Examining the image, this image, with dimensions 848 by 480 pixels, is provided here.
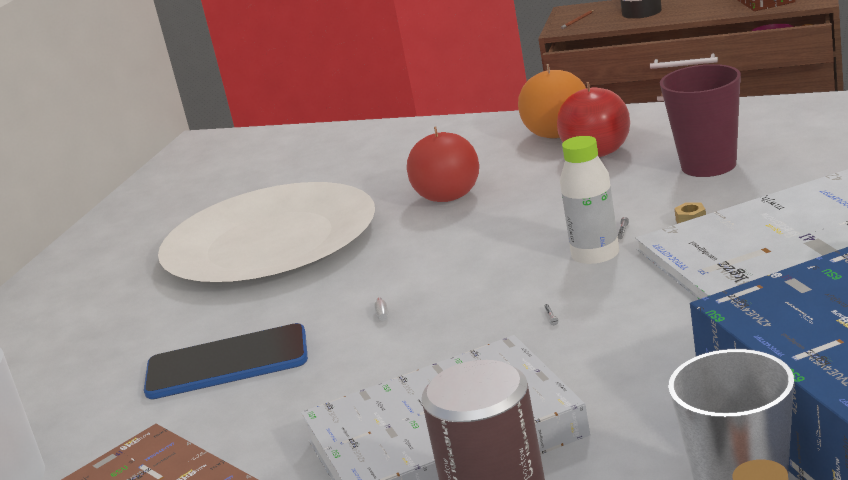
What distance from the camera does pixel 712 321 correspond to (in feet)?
3.031

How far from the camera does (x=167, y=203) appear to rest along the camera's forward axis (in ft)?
5.024

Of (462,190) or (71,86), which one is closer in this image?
(462,190)

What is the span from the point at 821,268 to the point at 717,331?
100 millimetres

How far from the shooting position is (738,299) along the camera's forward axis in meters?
0.941

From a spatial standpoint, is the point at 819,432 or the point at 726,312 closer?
the point at 819,432

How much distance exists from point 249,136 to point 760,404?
97.2 centimetres

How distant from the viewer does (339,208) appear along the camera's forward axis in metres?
1.399

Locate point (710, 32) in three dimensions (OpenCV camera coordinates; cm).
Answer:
(64.8, -46.9, 302.8)

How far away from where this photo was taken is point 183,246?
1.380m

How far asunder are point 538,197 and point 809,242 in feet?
1.008

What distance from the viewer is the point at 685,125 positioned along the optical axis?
130.1cm

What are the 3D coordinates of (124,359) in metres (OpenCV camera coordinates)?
(-0.269, 0.108, 1.204)

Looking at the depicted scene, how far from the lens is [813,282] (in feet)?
3.094

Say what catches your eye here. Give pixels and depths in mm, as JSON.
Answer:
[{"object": "phone", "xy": [225, 361], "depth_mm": 1148}, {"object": "plug", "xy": [381, 309], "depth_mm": 1175}]

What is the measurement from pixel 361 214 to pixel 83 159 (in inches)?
15.09

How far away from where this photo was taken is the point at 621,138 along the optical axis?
1.393 m

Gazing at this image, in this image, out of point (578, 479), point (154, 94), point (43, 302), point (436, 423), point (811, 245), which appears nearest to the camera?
point (436, 423)
